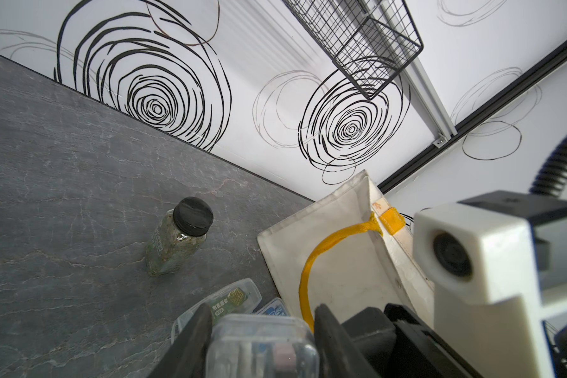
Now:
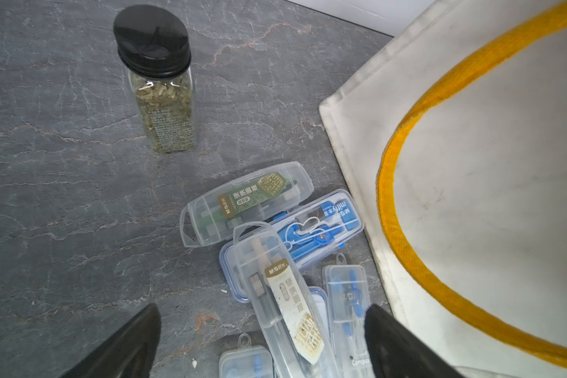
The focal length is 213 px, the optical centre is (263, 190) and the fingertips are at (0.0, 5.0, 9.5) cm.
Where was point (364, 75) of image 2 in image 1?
[285, 224]
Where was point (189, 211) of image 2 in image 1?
[178, 325]
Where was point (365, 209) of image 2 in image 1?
[292, 311]
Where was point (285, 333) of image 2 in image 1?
out of view
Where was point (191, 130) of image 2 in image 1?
[187, 259]
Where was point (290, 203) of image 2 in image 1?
[248, 310]
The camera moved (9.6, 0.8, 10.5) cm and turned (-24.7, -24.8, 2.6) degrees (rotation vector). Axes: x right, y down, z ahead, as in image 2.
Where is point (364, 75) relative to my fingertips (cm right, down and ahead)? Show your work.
Match in image 1: (285, 224)
Lens distortion: small, but non-square pixels can throw off triangulation
Depth by eye ~ 23.8 cm
Right of the camera ~ 11.2 cm
Down from the camera ~ -12.1 cm
From the fingertips = (right, down, depth) - fingertips = (11.2, -12.1, 23.8) - (0.0, 5.0, 9.5) = (11.2, -17.1, 14.3) cm
Between the fingers? no
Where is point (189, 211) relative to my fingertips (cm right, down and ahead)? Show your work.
Match in image 1: (178, 325)
Lens distortion: small
With the camera's turn undone = (178, 325) rotated by (24.7, 24.8, -2.6) degrees = (283, 215)
Disparity in x = 283 - 189 = 94 px
Pixels from centre = 283 - 263 = 20 px
Depth = (focal length * move right - pixels from centre * move ahead) / disparity = (213 * 9.6 - 20 * 10.5) / 94 = (2044.8 - 210) / 94 = 1834.8 / 94 = 19.5 cm
Right of the camera = (x - centre x) * depth / focal length = (189 - 263) * 19.5 / 213 = -6.8 cm
Down from the camera = (y - centre y) * depth / focal length = (211 - 190) * 19.5 / 213 = 1.9 cm
From the fingertips = (right, down, depth) - fingertips = (-6.8, 1.9, 19.5) - (0.0, 5.0, 9.5) = (-6.8, -3.1, 10.0) cm
Between the fingers? no
